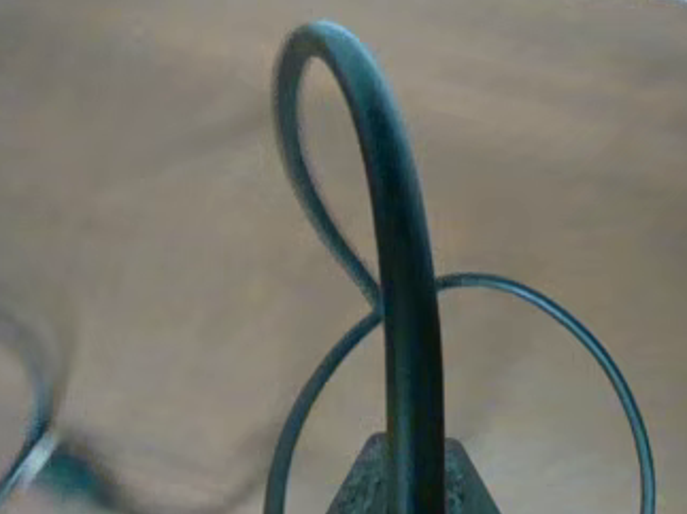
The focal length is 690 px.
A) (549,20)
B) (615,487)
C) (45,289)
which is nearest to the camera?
(615,487)

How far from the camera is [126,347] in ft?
1.312

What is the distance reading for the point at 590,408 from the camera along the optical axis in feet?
1.284

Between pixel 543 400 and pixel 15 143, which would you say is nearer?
pixel 543 400

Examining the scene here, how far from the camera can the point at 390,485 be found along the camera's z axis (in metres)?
0.077

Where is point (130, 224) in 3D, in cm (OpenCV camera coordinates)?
(-12.1, -2.0, 41.5)

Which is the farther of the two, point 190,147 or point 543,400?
point 190,147

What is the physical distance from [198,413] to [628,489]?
0.244m

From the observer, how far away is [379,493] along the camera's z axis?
0.076 meters

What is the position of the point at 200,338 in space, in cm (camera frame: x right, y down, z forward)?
(-7.8, 4.5, 40.0)

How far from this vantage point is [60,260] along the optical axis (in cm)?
41.0

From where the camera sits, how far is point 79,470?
0.386m

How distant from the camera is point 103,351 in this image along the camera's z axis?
399mm

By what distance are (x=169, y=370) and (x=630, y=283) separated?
274 mm

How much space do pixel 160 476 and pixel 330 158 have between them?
7.94 inches

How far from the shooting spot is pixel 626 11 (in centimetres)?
44.7

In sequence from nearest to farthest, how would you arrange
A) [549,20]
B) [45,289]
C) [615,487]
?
1. [615,487]
2. [45,289]
3. [549,20]

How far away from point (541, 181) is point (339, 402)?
0.596 feet

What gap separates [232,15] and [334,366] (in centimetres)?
23.1

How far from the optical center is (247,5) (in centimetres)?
44.6

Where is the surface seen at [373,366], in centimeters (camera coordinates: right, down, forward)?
(1.8, 6.2, 39.7)

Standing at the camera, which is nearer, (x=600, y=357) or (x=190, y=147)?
(x=600, y=357)
